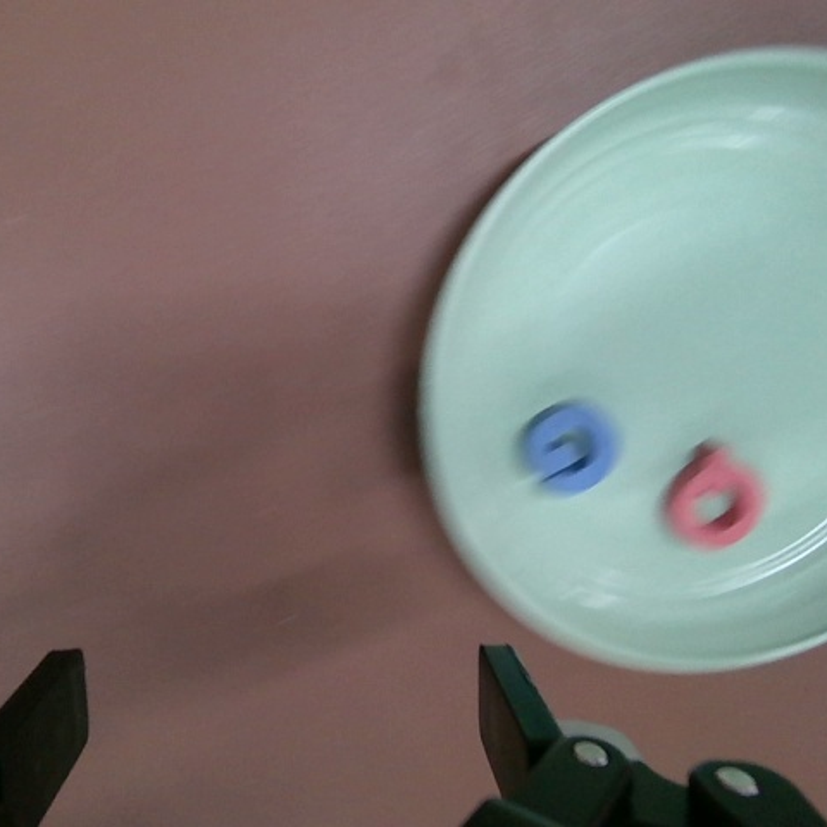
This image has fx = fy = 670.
Operator: Is the pale green plate @ <669, 271> right of the gripper or left of it?
[A] left
[B] right
Robot: B
Operator: After going 100 mm forward, am I still short of the pale green plate @ <669, 271>?
[A] Yes
[B] No
Robot: B
Operator: Give the up/down error between the gripper's forward axis and the pale green plate @ <669, 271>, measured in the wrist camera view.
[A] up 101 mm
[B] down 101 mm
Robot: A
